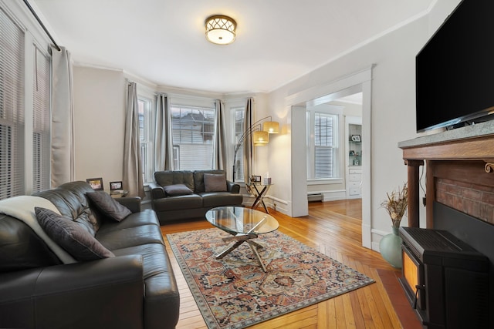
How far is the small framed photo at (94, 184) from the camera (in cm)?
360.9
